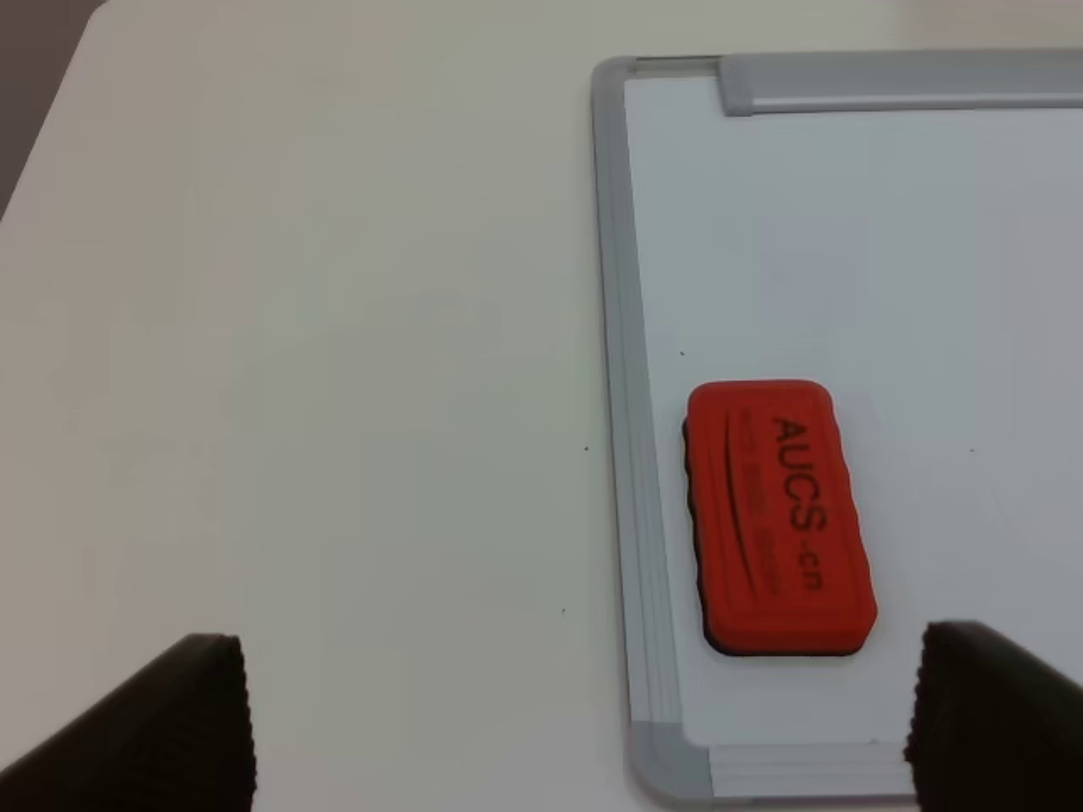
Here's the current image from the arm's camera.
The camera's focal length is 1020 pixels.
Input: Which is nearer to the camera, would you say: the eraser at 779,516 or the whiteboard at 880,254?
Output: the eraser
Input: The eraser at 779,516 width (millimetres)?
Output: 56 millimetres
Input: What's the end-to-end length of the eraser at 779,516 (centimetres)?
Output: 10.5 centimetres
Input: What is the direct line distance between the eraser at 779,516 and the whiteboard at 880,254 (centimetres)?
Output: 17.6 centimetres
